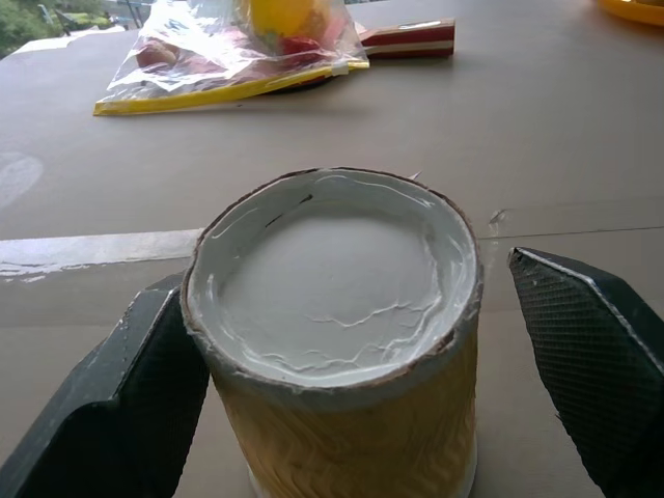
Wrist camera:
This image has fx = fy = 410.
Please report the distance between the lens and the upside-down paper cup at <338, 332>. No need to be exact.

The estimated depth of the upside-down paper cup at <338, 332> from the camera is 0.07 m.

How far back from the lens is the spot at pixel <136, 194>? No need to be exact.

From the viewpoint of this photo, the spot at pixel <136, 194> is 0.24 m away.

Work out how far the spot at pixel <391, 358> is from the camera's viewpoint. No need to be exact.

The depth of the spot at pixel <391, 358> is 0.06 m.

